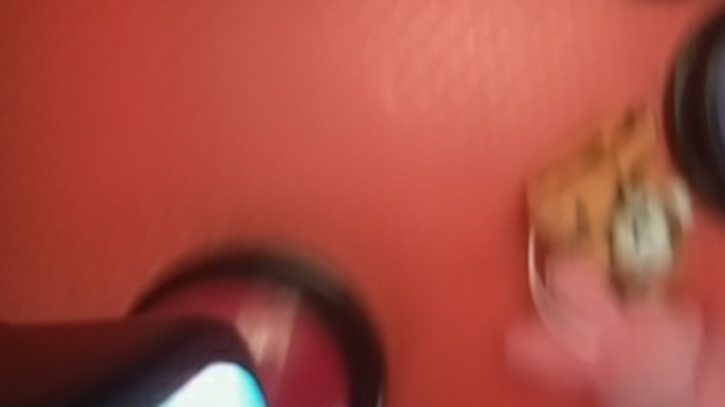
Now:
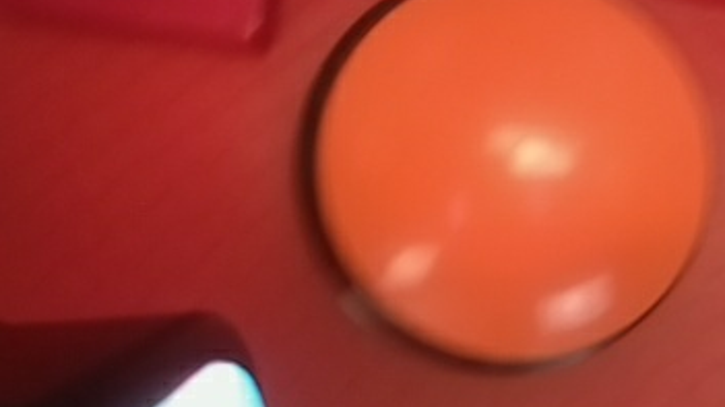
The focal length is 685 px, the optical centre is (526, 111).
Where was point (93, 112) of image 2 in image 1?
out of view
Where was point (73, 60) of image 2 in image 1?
out of view
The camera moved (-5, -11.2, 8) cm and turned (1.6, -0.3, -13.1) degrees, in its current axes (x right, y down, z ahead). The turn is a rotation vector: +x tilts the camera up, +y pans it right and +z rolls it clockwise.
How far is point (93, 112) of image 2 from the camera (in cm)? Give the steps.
In image 1: out of view, so can't triangulate
Estimated depth ≈ 14.4 cm
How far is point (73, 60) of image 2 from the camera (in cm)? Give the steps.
In image 1: out of view, so can't triangulate
Estimated depth ≈ 14.4 cm
